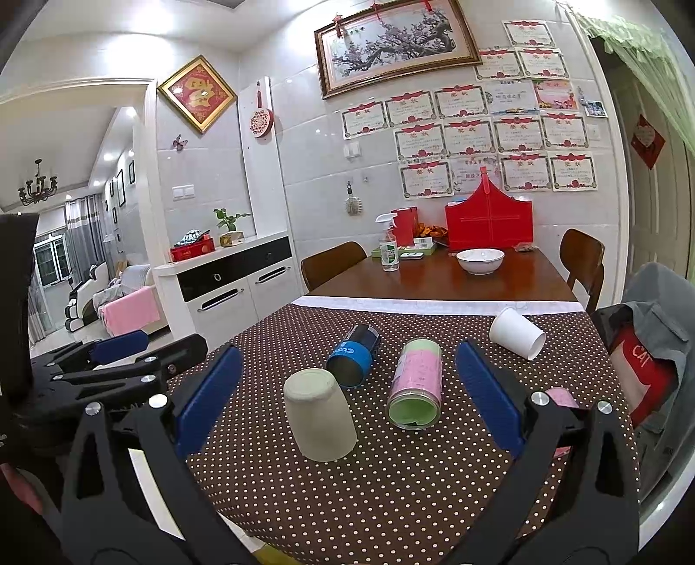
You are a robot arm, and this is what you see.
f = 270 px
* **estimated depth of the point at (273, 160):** 174.7 centimetres.
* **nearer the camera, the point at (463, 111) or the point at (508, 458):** The point at (508, 458).
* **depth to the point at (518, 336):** 36.7 centimetres.
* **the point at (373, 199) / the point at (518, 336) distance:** 126.8 centimetres.
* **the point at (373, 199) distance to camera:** 151.9 centimetres.
